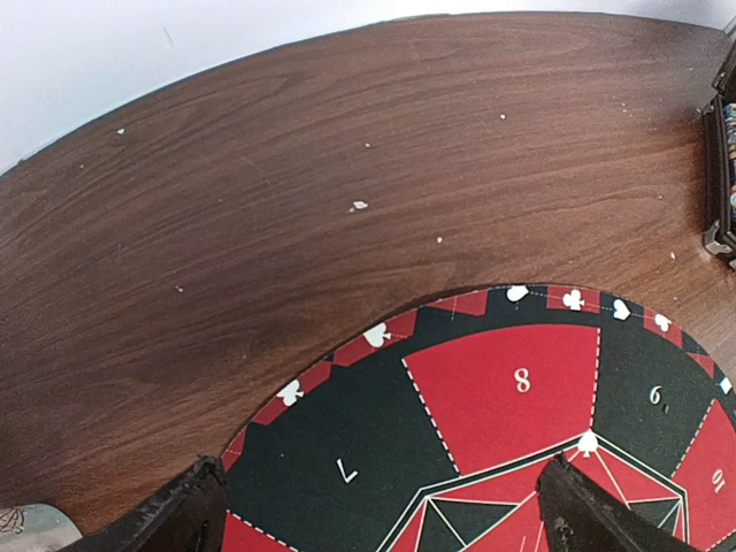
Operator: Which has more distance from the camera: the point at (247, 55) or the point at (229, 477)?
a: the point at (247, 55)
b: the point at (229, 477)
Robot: a
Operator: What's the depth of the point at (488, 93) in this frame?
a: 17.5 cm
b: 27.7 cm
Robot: b
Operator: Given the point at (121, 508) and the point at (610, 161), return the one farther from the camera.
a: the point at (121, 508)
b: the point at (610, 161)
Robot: b
